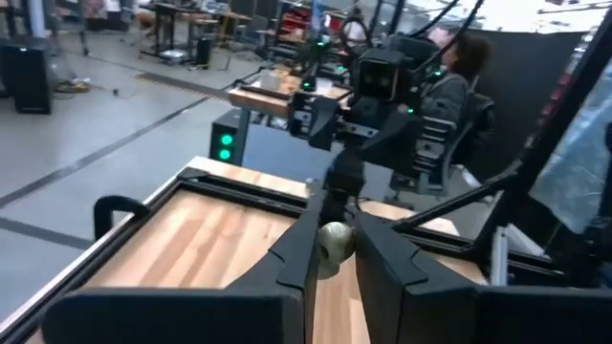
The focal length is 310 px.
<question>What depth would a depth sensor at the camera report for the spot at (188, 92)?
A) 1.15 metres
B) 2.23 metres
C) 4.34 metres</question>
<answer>C</answer>
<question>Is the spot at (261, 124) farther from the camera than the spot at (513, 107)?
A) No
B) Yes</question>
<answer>A</answer>
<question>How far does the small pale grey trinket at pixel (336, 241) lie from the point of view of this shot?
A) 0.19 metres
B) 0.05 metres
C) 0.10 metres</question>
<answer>C</answer>
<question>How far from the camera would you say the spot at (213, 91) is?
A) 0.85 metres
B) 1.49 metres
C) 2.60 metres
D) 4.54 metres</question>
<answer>D</answer>
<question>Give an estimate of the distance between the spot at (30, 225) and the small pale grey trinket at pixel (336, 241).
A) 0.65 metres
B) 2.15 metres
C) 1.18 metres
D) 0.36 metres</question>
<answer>B</answer>
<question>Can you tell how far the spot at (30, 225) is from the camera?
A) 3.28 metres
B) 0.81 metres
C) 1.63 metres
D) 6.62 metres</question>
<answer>C</answer>
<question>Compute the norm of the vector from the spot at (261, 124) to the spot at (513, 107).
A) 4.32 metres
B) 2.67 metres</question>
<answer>B</answer>
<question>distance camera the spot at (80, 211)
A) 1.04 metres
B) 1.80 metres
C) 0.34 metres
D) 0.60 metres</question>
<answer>B</answer>
